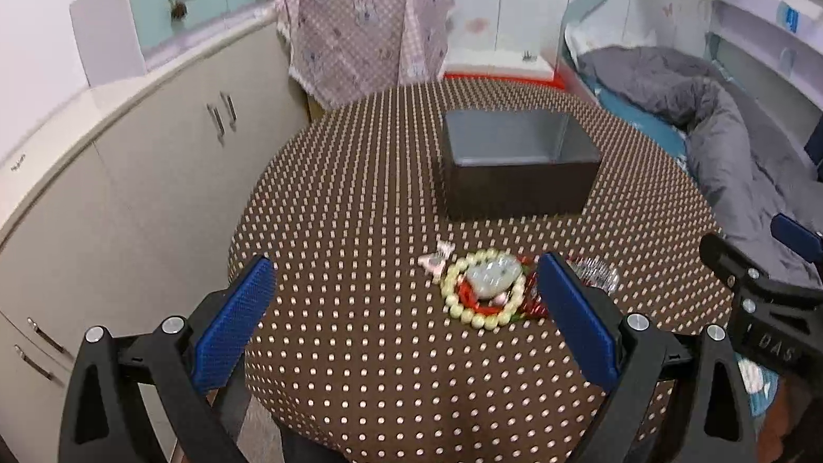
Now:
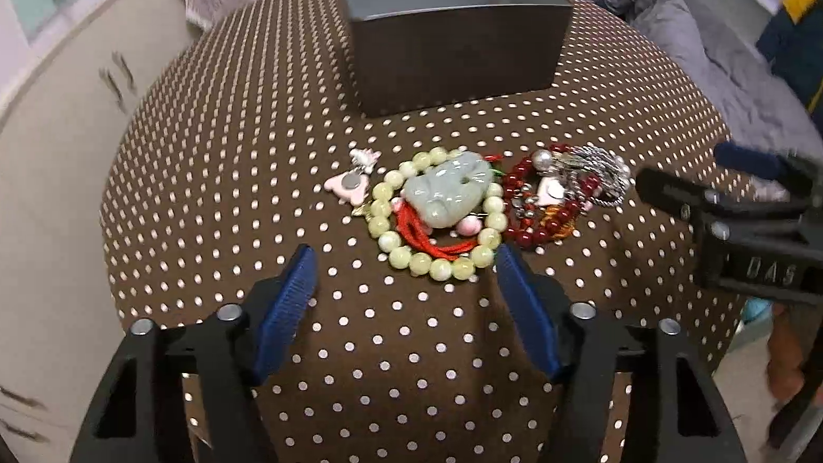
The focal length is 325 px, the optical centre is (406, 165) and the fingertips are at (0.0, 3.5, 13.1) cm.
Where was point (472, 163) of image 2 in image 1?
[510, 262]
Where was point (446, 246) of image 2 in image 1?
[485, 308]
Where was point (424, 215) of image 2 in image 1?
[475, 289]
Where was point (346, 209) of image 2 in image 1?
[429, 277]
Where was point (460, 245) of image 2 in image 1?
[492, 309]
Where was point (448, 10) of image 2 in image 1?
[515, 164]
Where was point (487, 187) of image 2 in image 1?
[516, 278]
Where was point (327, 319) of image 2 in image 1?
[405, 337]
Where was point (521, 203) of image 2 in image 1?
[536, 291]
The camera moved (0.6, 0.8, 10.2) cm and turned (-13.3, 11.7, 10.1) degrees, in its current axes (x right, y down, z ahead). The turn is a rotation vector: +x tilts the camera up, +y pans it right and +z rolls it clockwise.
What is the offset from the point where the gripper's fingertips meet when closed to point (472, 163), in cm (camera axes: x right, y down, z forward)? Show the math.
Same point in image 1: (510, 262)
Lens distortion: too large to triangulate
Depth ~ 14.9 cm
Right of the camera = (x - centre x) * depth / focal length = (472 - 406) * 14.9 / 325 = 3.0 cm
Down from the camera = (y - centre y) * depth / focal length = (163 - 165) * 14.9 / 325 = -0.1 cm
Offset = (right, down, depth) - fingertips = (3.0, -0.1, 14.9) - (0.0, 3.5, 13.1) = (3.0, -3.6, 1.8) cm
If I closed now, would that point be between the fingertips? no
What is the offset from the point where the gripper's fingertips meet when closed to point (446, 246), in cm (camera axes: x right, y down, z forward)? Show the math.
Same point in image 1: (485, 308)
Lens distortion: too large to triangulate
Depth ~ 14.2 cm
Right of the camera = (x - centre x) * depth / focal length = (446 - 406) * 14.2 / 325 = 1.7 cm
Down from the camera = (y - centre y) * depth / focal length = (246 - 165) * 14.2 / 325 = 3.5 cm
Offset = (right, down, depth) - fingertips = (1.7, 3.5, 14.2) - (0.0, 3.5, 13.1) = (1.7, 0.0, 1.1) cm
If I closed now, would that point be between the fingertips? maybe
